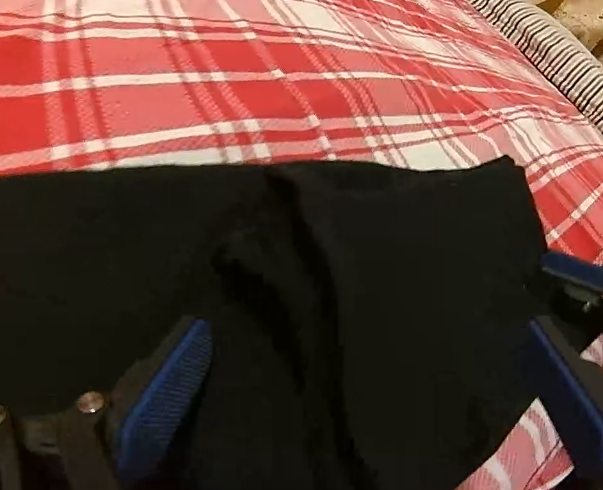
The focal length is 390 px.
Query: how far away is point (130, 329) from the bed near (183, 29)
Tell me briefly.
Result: The Euclidean distance from the bed near (183, 29) to point (130, 329) measures 17.8 cm.
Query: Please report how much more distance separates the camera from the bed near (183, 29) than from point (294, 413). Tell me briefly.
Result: The additional distance from the camera to the bed near (183, 29), beyond point (294, 413), is 8.1 cm.
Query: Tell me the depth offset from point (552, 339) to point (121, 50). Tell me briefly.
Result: The front-to-back separation from point (552, 339) back to point (121, 50) is 8.2 cm.
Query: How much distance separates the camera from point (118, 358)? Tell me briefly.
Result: The camera sees point (118, 358) at a depth of 10.0 cm.
